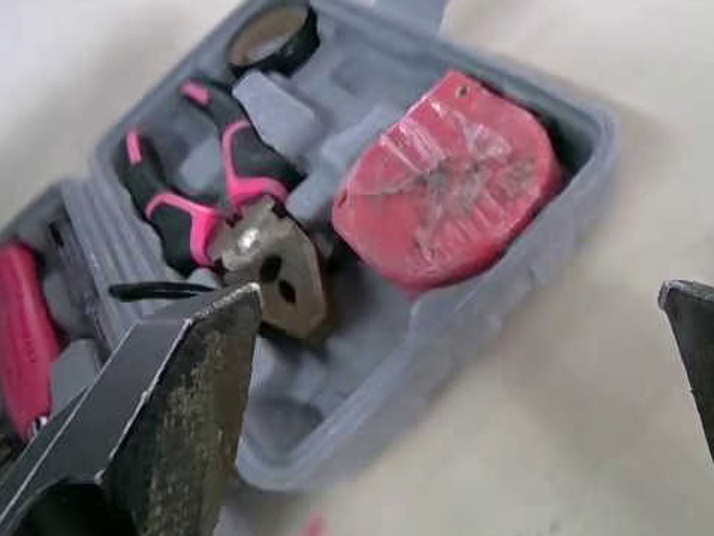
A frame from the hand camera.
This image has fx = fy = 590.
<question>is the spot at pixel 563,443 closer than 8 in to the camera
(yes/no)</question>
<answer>yes</answer>
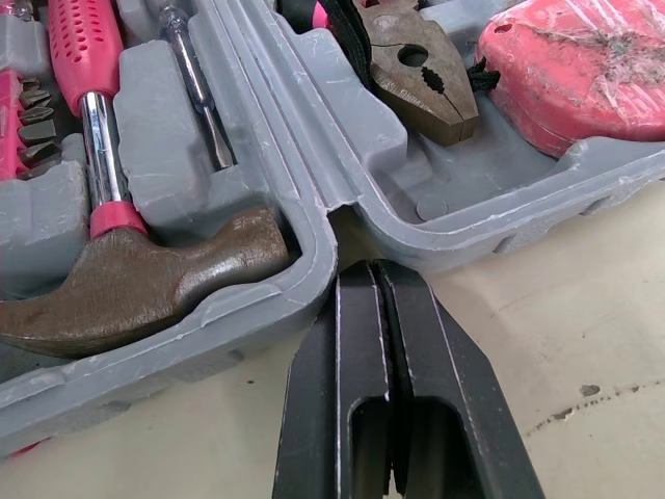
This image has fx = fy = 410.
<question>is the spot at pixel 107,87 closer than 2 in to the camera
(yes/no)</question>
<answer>no</answer>
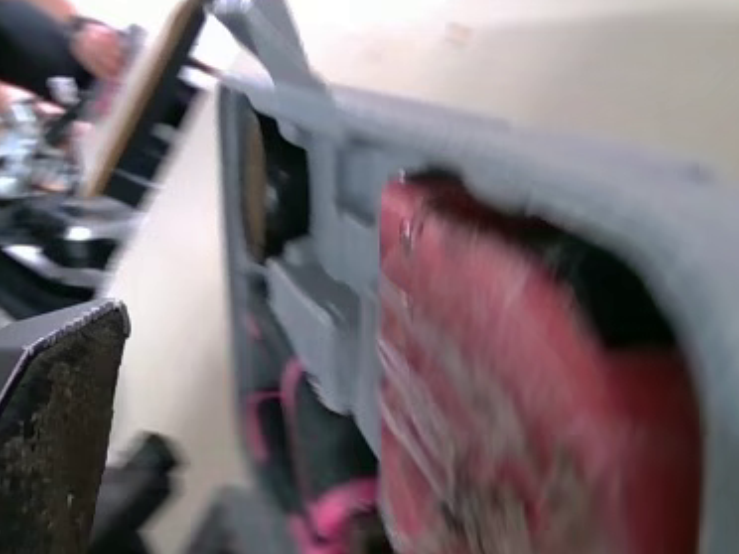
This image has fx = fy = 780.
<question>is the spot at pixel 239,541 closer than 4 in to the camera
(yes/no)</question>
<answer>no</answer>
